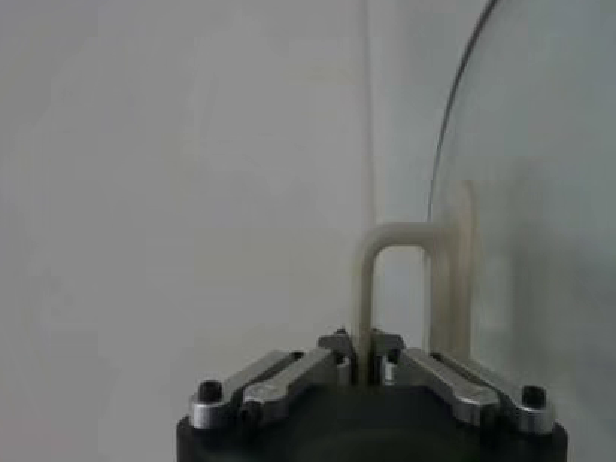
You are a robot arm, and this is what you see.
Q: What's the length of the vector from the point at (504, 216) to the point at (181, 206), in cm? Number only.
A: 40.9
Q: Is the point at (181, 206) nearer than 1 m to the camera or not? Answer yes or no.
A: yes
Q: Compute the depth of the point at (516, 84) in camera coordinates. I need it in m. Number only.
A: 0.241
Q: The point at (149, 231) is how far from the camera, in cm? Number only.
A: 58.8
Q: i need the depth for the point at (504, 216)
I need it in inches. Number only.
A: 10.5
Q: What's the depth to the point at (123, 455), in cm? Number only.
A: 61.2
